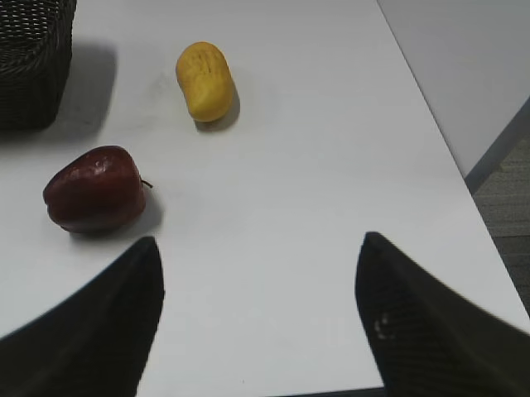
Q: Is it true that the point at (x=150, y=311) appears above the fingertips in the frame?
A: No.
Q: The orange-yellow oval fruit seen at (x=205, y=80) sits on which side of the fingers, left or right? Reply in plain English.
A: Horizontally, the orange-yellow oval fruit seen at (x=205, y=80) is offset from the gripper to the left.
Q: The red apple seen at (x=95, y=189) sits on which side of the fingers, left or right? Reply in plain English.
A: Horizontally, the red apple seen at (x=95, y=189) is offset from the gripper to the left.
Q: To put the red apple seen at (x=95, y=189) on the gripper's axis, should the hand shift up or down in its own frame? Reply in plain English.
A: In the gripper frame, pointing straight at the red apple seen at (x=95, y=189) requires the gripper to move down.
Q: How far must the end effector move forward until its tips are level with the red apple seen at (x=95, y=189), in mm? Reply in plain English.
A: Measured along the approach axis, the fingertips are short of the red apple seen at (x=95, y=189) by 223 mm.
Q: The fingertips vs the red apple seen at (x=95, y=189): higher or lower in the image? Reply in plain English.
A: In the image, the fingertips appear lower than the red apple seen at (x=95, y=189).
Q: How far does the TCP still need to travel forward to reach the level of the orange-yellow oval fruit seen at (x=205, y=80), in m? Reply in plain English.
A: Measured along the approach axis, the fingertips are short of the orange-yellow oval fruit seen at (x=205, y=80) by 0.380 m.
